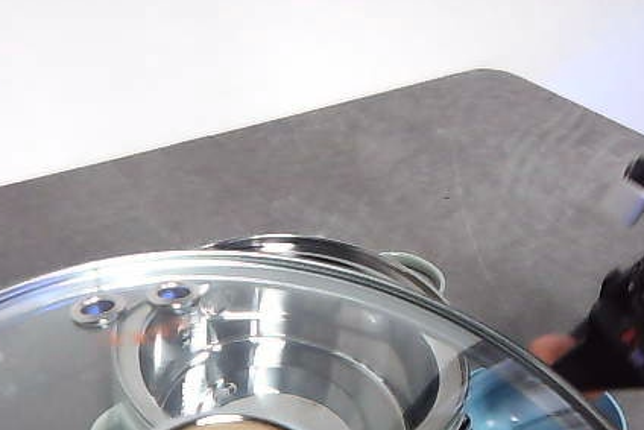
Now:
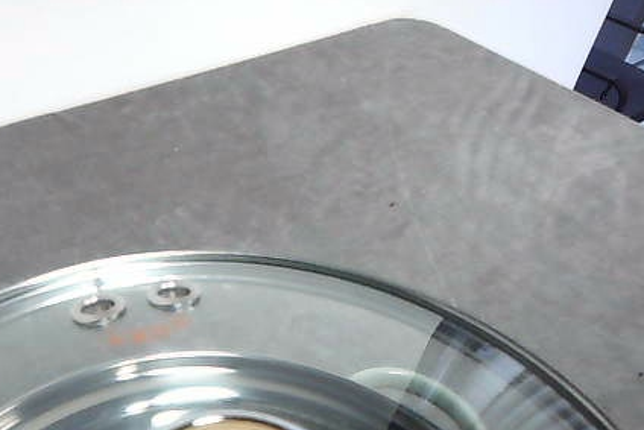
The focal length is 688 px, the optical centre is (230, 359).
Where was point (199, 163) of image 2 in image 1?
[308, 168]
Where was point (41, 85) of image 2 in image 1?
[203, 116]
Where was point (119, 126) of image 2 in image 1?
[254, 144]
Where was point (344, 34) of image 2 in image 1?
[432, 81]
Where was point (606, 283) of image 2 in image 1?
[603, 252]
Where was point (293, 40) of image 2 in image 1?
[390, 86]
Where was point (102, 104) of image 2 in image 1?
[243, 130]
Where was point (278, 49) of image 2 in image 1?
[377, 92]
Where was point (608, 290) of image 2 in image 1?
[603, 257]
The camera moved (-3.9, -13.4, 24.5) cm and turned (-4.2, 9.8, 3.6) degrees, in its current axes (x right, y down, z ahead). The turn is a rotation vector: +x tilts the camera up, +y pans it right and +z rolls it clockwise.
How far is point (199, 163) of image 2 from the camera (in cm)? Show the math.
Match in image 1: (308, 168)
Lens distortion: small
Without the rotation = (308, 168) rotated by (4.2, -9.8, -3.6) degrees = (176, 112)
Shift in y = 112 - 163 = -51 px
Pixels from centre = 112 - 359 = -247 px
Depth = (focal length × move down - pixels from centre × move ahead) / shift = (688 × (-13.4) - (-247) × 24.5) / (-51) = (-9219.2 - (-6051.5)) / (-51) = -3167.7 / (-51) = 62.1 cm
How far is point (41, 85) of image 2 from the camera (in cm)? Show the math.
Match in image 1: (203, 116)
Lens distortion: small
Without the rotation = (203, 116) rotated by (4.2, -9.8, -3.6) degrees = (63, 57)
Shift in y = 57 - 85 = -28 px
Pixels from centre = 57 - 359 = -302 px
Depth = (focal length × move down - pixels from centre × move ahead) / shift = (688 × (-13.4) - (-302) × 24.5) / (-28) = (-9219.2 - (-7399)) / (-28) = -1820.2 / (-28) = 65.0 cm
